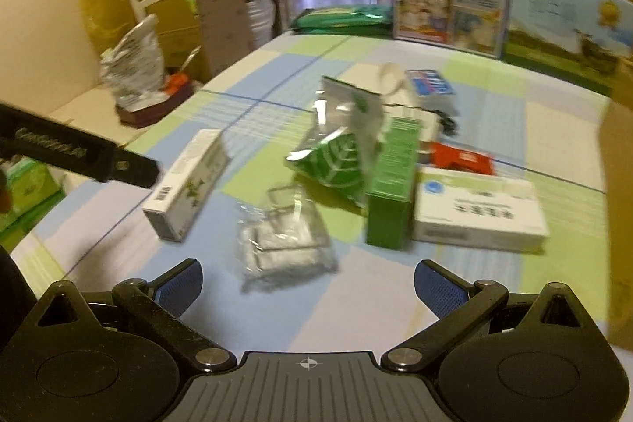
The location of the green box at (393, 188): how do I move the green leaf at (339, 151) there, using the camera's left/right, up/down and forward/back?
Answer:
right by 3 centimetres, down by 3 centimetres, back by 7 centimetres
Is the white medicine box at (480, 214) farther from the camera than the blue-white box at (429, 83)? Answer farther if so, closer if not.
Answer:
closer
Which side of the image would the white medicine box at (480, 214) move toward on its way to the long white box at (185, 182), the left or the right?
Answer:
left
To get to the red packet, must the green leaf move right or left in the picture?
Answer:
right
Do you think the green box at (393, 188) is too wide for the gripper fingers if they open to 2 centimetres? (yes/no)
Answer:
yes
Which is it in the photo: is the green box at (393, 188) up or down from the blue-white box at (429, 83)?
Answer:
down
